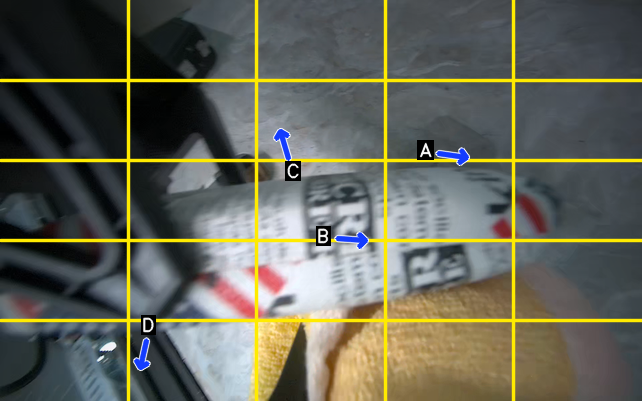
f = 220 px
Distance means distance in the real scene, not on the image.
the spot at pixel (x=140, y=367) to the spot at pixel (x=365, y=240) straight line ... 16 in.
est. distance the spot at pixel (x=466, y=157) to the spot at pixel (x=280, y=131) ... 10 in.
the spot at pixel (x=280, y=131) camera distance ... 14 in.
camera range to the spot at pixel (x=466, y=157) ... 10 in.
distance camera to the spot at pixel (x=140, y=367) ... 12 in.
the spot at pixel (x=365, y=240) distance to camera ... 2 in.
